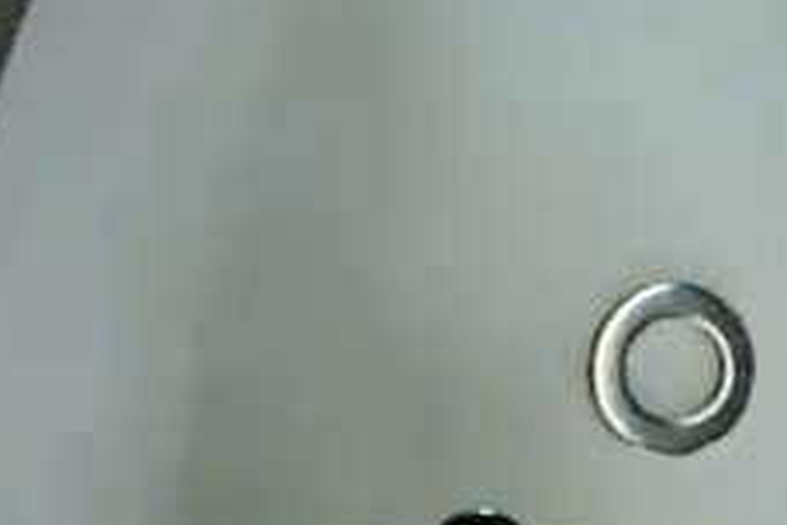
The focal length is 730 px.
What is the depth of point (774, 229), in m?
0.152
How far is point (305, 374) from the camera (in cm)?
14.4
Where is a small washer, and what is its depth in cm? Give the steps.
Position in the image: (674, 298)
Edges: (673, 284), (673, 454)
Apparent size = 454 - 284 = 170 px
True size ≈ 3.5 cm
Depth = focal length * true size / apparent size = 730 * 3.5 / 170 = 15.0 cm
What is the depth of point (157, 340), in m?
0.145
